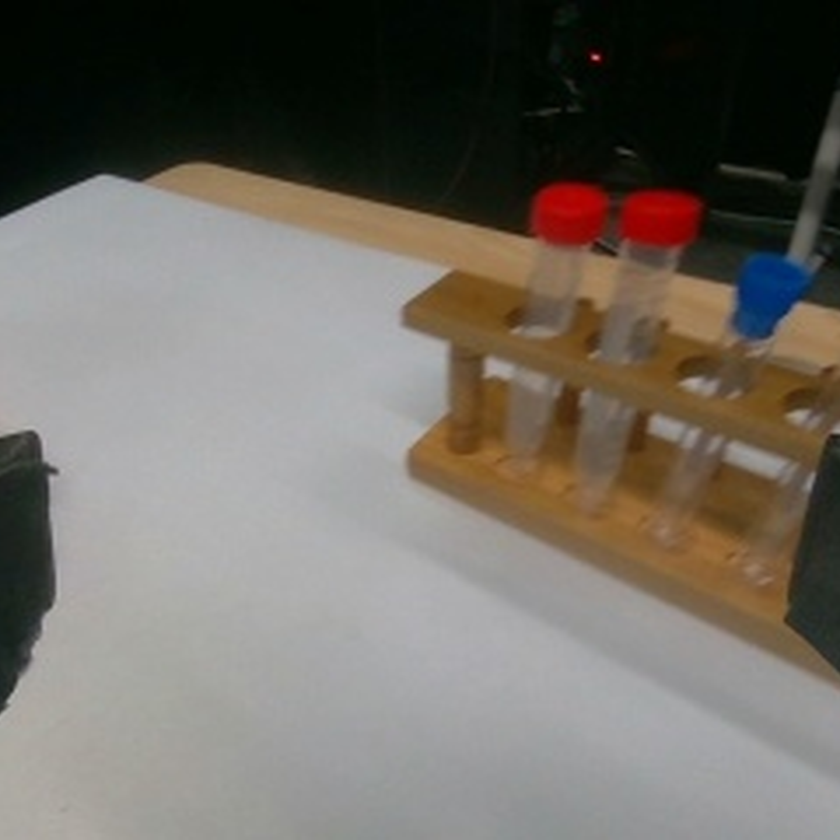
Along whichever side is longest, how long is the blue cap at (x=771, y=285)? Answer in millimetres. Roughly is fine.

~22 millimeters

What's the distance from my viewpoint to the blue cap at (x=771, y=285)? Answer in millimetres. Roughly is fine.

~199 millimeters

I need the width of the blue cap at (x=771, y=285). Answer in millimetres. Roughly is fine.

~14 millimeters

